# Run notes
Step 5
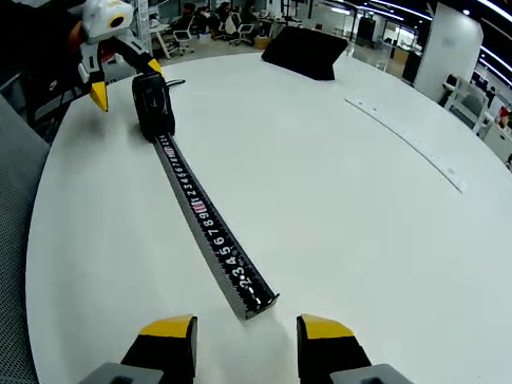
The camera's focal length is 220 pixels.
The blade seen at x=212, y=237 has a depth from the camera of 17 cm.
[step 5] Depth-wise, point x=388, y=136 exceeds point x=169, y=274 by 18 cm.
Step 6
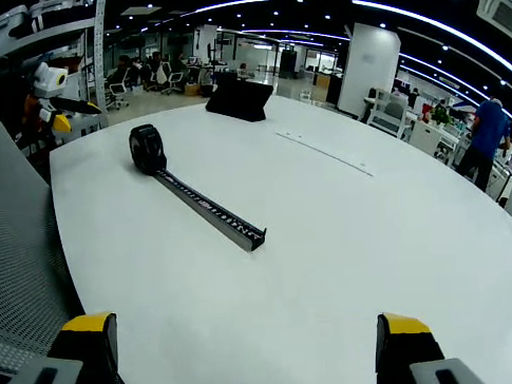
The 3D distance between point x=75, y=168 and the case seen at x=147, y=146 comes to 23 cm.
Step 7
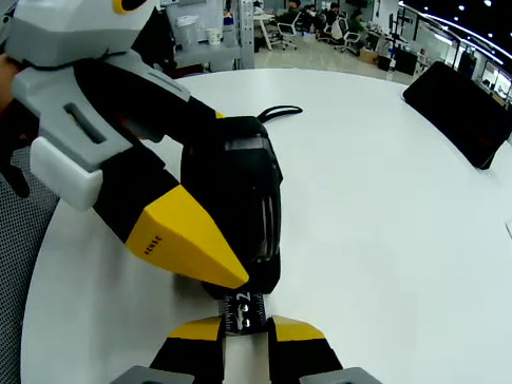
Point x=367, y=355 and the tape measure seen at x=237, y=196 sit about 12 cm from each other.
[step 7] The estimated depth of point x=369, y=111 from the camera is 31 cm.
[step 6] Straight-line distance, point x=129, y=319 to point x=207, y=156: 36 cm.
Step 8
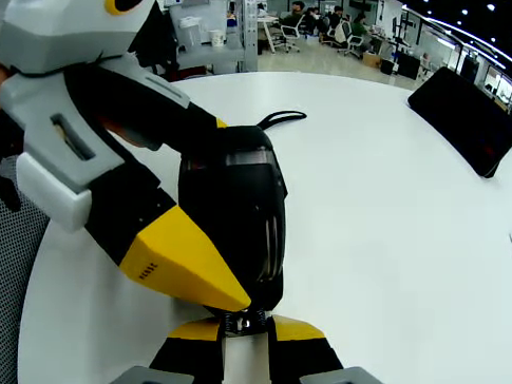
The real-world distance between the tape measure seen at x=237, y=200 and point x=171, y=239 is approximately 3 cm.
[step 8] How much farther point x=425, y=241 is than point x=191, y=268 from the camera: 9 cm.
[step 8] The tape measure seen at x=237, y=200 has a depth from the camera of 8 cm.
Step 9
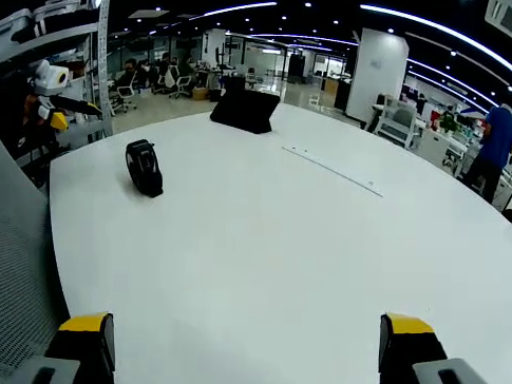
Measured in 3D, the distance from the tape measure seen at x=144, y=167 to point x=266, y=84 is 591 cm.
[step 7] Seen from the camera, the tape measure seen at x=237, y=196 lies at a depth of 9 cm.
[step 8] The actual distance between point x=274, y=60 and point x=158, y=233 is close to 369 cm.
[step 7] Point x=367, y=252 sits 15 cm from the camera.
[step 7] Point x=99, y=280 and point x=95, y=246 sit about 3 cm from each other.
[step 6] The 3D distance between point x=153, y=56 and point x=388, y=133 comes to 567 cm.
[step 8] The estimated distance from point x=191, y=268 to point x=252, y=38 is 94 cm.
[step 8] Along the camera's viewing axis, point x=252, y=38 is 75 cm out.
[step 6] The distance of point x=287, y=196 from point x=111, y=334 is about 33 cm.
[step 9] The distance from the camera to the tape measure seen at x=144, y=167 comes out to 35 cm.
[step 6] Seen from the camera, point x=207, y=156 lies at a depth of 47 cm.
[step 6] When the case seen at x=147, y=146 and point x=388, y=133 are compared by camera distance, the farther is point x=388, y=133.
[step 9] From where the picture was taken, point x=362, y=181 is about 51 cm away.
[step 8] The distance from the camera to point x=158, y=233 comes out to 6 cm.
